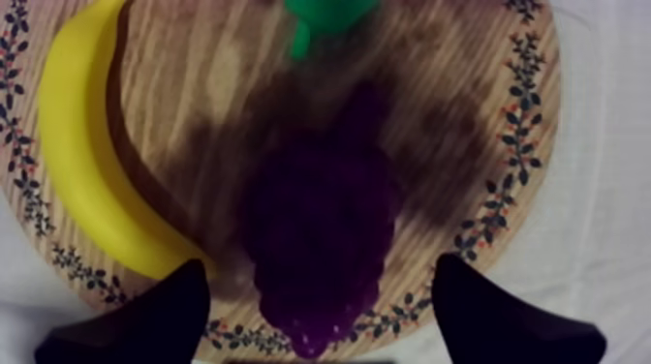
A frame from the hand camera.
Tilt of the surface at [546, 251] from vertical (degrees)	90
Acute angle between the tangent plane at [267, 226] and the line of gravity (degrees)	53
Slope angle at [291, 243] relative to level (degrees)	16
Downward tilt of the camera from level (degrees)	71
